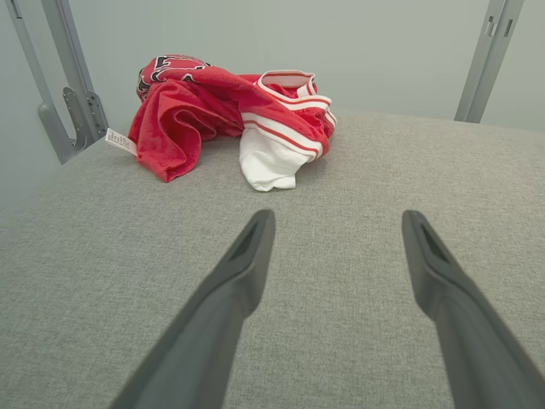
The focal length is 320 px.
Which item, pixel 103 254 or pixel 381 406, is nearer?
pixel 381 406

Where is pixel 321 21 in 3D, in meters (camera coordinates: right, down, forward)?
(0.105, -0.393, 0.665)

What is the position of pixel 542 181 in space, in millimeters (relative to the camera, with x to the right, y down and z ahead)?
(286, -25, 290)

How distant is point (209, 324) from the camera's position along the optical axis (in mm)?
73

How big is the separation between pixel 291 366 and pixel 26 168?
774 millimetres

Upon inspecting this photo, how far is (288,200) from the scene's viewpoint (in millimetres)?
277

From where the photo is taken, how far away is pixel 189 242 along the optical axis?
24.6cm

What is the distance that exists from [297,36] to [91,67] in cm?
49.0

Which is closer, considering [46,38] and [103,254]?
[103,254]

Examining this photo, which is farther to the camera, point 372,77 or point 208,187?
point 372,77

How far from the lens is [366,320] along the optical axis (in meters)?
0.192

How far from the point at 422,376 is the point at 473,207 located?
166 millimetres

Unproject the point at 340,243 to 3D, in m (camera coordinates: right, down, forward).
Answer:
(0.052, 0.030, 0.237)

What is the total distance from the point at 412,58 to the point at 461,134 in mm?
387

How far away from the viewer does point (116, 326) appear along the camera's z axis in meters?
0.201

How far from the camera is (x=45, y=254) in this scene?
0.246 metres

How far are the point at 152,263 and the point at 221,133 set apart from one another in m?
0.182

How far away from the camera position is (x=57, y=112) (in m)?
0.787

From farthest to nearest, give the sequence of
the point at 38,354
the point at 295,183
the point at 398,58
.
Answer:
the point at 398,58 → the point at 295,183 → the point at 38,354

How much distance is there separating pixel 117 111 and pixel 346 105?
1.902 feet

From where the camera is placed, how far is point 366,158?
330 millimetres

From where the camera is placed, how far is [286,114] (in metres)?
0.284

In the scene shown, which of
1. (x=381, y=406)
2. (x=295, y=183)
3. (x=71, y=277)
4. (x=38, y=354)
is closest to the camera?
(x=381, y=406)
